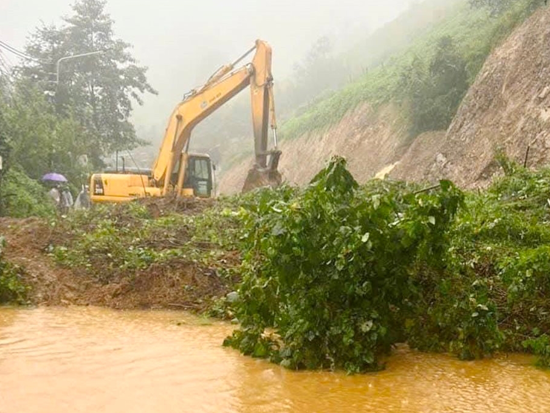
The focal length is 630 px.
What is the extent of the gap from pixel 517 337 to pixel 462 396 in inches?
62.8

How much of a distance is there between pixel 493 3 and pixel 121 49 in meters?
20.6

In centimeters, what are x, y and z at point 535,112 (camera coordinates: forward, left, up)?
(1821, -767, 275)

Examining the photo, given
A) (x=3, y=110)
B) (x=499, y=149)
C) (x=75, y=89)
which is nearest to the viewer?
(x=499, y=149)

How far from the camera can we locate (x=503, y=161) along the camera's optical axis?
12.9 metres

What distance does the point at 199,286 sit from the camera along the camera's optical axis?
872cm

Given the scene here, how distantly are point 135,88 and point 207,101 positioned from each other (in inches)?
786

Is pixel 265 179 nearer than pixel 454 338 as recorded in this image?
No

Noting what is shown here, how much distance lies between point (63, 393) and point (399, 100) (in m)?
28.7

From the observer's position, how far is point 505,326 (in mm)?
6165

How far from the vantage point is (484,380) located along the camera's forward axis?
16.9 feet

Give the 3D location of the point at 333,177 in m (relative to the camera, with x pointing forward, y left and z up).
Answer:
(5.72, -0.54, 0.26)

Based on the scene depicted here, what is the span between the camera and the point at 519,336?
19.6 ft

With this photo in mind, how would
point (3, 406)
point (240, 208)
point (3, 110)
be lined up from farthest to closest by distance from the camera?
point (3, 110) > point (240, 208) > point (3, 406)

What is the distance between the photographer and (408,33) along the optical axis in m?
66.9

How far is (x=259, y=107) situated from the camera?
58.6 ft

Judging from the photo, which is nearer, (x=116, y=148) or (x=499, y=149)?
(x=499, y=149)

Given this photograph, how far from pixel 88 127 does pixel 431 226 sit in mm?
30031

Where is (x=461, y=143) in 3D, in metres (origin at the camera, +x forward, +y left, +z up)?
(21.36, -6.40, 2.15)

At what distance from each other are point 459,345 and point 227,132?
65.5 m

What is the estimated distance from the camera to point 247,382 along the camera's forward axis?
5127mm

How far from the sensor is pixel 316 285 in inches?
223

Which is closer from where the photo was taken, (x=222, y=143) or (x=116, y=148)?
(x=116, y=148)
